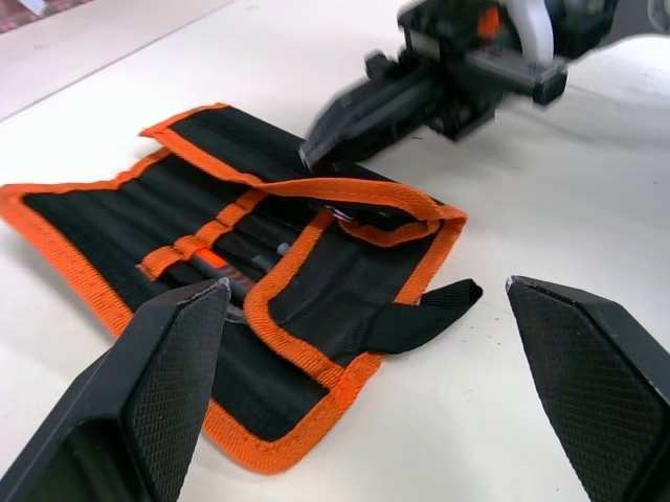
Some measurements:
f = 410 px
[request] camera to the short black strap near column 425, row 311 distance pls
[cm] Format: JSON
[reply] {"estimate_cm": 16.7}
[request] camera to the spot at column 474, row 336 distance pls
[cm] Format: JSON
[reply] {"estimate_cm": 15.9}
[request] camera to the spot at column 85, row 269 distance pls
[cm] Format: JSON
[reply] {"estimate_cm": 16.4}
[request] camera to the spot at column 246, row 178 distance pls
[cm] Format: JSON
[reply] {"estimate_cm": 20.5}
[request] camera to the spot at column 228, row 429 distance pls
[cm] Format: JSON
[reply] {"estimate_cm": 13.5}
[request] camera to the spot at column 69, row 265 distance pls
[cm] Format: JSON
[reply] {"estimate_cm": 16.4}
